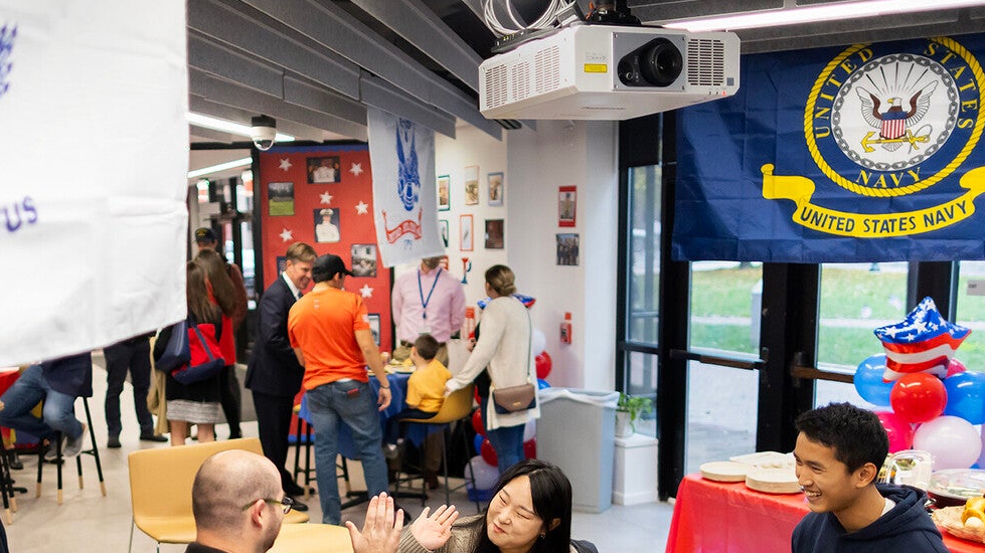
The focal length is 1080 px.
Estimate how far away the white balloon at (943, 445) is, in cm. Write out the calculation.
Endpoints: (912, 442), (981, 442)
Actual span ~ 29.6 cm
Span in pixels = 981 - 912 = 69 px
Depth = focal length * actual span / span in pixels = 1080 * 29.6 / 69 = 463.3 cm
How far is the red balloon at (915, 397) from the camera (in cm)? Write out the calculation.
Endpoints: (890, 397), (947, 397)
Actual span ~ 25.1 cm
Span in pixels = 947 - 890 = 57 px
Depth = focal length * actual span / span in pixels = 1080 * 25.1 / 57 = 475.6 cm
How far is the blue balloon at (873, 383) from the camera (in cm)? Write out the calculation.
Endpoints: (880, 354), (880, 407)
Actual span ~ 24.8 cm
Span in pixels = 407 - 354 = 53 px
Depth = focal length * actual span / span in pixels = 1080 * 24.8 / 53 = 505.4 cm
